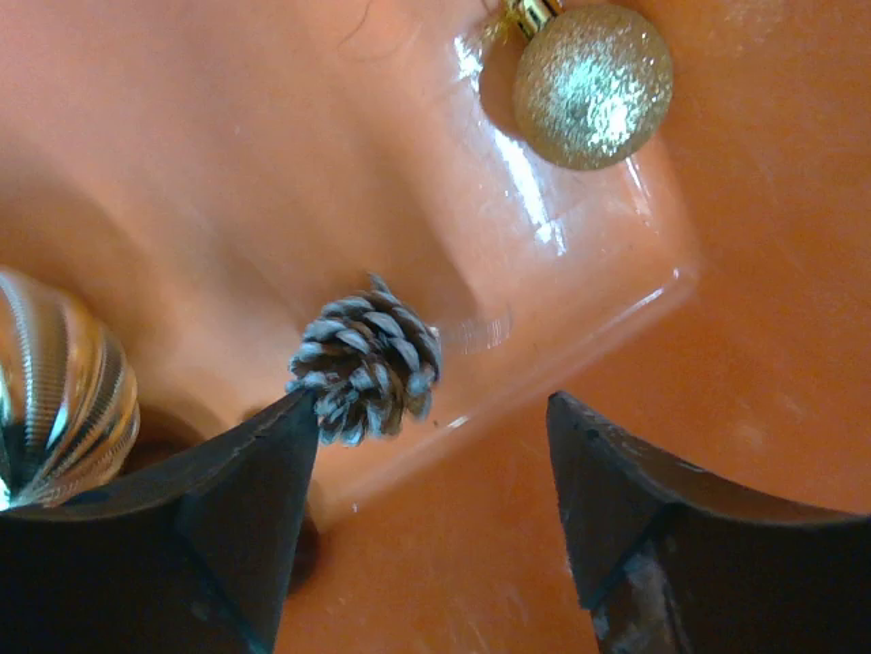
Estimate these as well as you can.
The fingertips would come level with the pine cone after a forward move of 0.8 cm.
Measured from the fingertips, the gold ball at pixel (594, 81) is 9.0 cm away.
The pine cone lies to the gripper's left.
